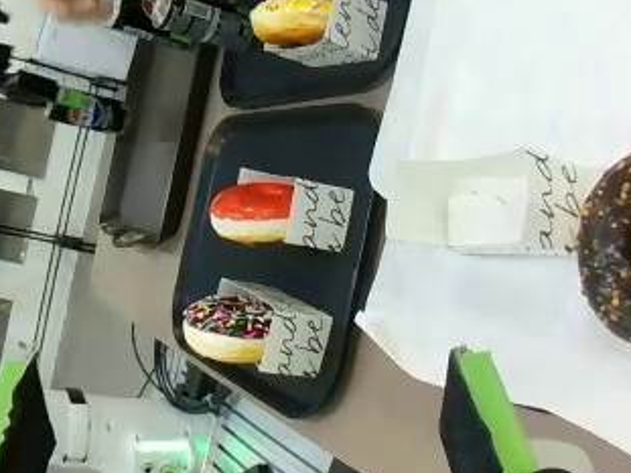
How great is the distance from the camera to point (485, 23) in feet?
1.507

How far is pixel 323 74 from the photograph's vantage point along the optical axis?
2.099 ft

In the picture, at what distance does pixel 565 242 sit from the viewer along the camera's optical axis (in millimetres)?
367

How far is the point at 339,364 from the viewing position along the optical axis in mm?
556

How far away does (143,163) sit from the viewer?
0.946 metres

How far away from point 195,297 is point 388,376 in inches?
12.40

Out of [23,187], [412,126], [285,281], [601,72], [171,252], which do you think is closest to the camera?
[601,72]

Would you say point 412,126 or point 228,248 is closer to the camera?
point 412,126

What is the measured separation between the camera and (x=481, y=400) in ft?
0.391

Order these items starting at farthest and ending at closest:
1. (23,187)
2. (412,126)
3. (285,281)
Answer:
(23,187)
(285,281)
(412,126)

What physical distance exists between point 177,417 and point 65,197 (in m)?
3.185

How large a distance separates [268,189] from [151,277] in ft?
1.182

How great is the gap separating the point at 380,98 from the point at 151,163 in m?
0.433

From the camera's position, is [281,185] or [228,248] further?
[228,248]

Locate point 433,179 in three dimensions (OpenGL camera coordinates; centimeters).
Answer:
(7.1, 3.3, -43.7)

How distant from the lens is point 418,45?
19.53 inches

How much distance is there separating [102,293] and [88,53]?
312.9 centimetres

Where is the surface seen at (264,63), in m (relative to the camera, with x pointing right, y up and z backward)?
(-0.049, 0.174, -0.733)

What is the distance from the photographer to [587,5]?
0.390m

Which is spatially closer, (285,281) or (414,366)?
(414,366)

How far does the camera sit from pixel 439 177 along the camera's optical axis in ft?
1.412

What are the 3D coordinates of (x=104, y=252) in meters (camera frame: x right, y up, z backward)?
(-0.305, -0.026, -1.045)

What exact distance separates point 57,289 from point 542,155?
3.930 m
